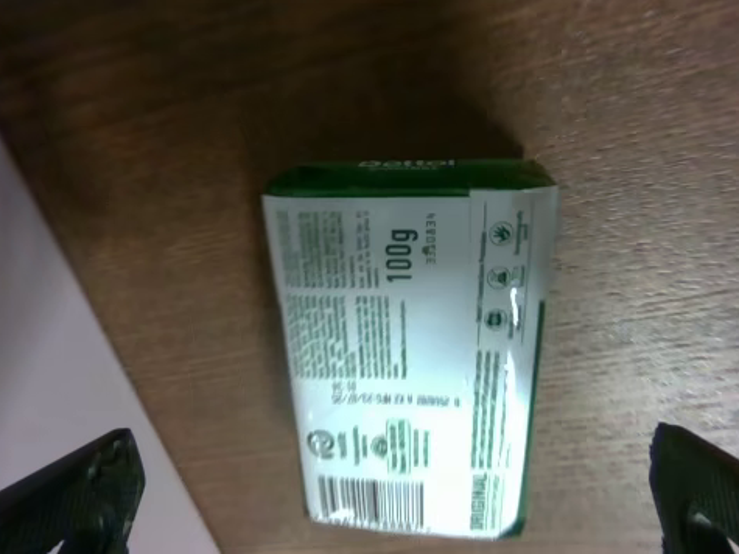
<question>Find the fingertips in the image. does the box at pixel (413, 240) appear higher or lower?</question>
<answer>Higher.</answer>
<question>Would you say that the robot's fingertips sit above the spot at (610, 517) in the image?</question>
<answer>Yes.</answer>
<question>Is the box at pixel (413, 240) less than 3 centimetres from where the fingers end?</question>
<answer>No.</answer>
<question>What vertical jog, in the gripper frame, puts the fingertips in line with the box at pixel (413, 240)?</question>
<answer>3.7 centimetres up.</answer>
